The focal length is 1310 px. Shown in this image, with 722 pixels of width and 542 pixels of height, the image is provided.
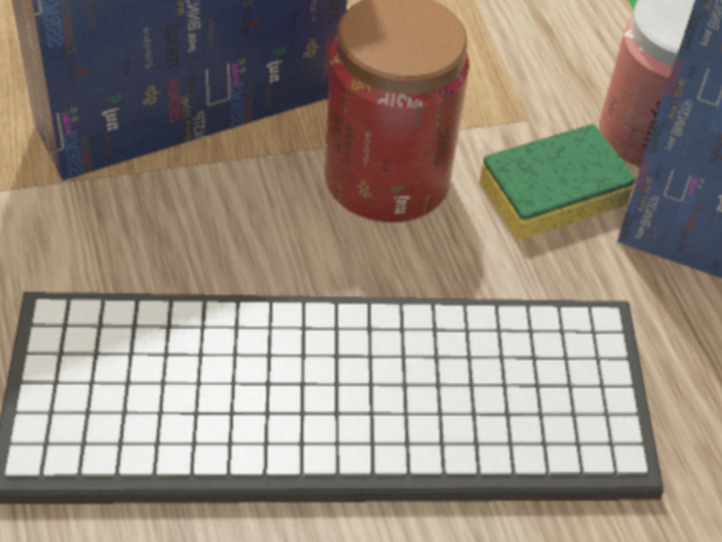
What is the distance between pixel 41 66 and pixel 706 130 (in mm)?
385

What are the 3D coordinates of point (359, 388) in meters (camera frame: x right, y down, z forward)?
(-0.001, 0.066, 0.740)

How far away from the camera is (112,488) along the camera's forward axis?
698mm

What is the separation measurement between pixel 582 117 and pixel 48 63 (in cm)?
36.3

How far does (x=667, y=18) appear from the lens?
2.660 feet

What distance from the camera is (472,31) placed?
95.5cm

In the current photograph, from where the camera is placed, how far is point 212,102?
2.791ft

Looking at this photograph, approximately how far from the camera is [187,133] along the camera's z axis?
862mm

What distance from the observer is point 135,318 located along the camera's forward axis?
765 mm

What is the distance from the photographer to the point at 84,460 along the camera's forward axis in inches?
27.72

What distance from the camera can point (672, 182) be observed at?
0.78 m

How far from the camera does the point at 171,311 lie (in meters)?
0.77

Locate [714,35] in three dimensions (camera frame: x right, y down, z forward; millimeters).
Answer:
(190, -127, 688)

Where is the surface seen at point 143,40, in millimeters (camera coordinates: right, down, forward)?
(-129, -137, 784)

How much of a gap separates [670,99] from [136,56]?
0.32 meters
